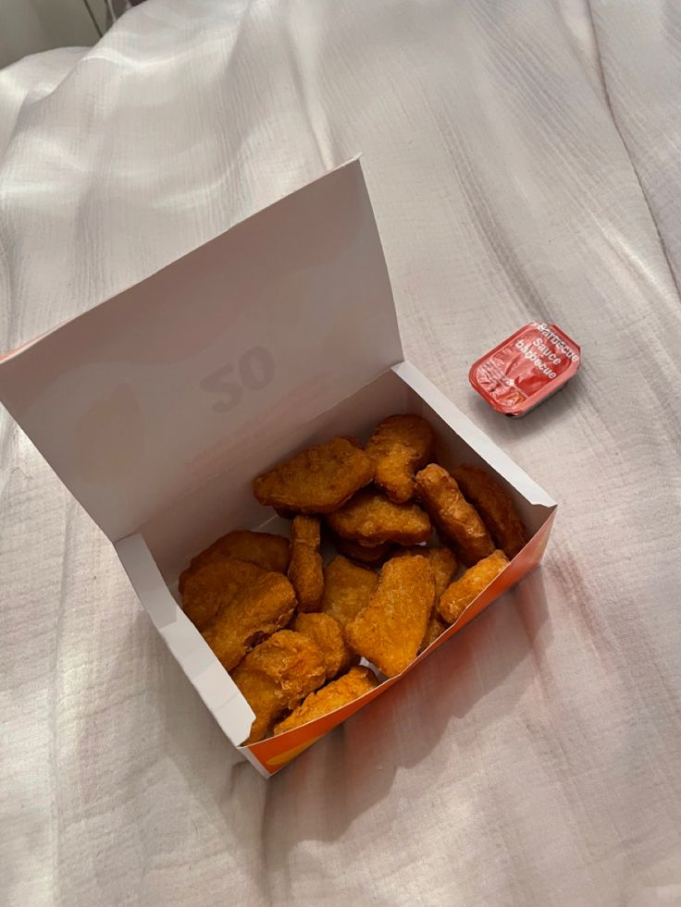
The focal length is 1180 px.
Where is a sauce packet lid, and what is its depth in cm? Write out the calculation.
Location: (526, 368)
Edges: (480, 394), (574, 341)
Size in the image = sqrt((574 - 480)**2 + (394 - 341)**2) = 108 px
Actual size ~ 5.4 cm
Depth = focal length * actual size / size in the image = 1180 * 5.4 / 108 = 59.0 cm
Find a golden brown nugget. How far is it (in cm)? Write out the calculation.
Location: (394, 616)
Edges: (375, 664), (418, 557)
Size in the image = sqrt((418 - 375)**2 + (664 - 557)**2) = 115 px
Actual size ~ 4.9 cm
Depth = focal length * actual size / size in the image = 1180 * 4.9 / 115 = 50.3 cm
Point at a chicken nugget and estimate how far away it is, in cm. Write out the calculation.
Location: (315, 478)
Edges: (255, 496), (371, 461)
Size in the image = sqrt((371 - 255)**2 + (496 - 461)**2) = 121 px
Actual size ~ 5.4 cm
Depth = focal length * actual size / size in the image = 1180 * 5.4 / 121 = 52.7 cm
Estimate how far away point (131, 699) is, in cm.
52.7
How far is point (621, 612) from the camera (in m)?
0.514
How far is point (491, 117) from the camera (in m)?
0.705
